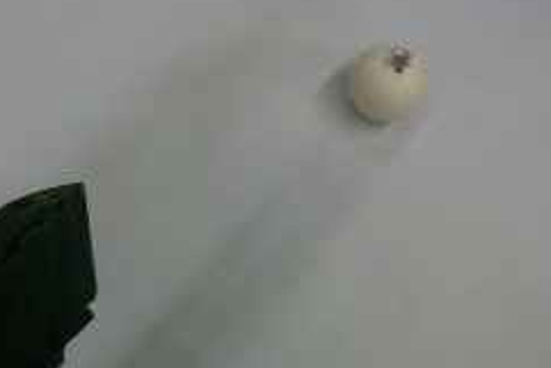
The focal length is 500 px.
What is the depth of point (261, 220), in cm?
25.1
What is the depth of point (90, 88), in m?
0.263
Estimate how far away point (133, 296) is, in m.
0.232
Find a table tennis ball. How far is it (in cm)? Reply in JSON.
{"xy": [385, 78], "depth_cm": 24.5}
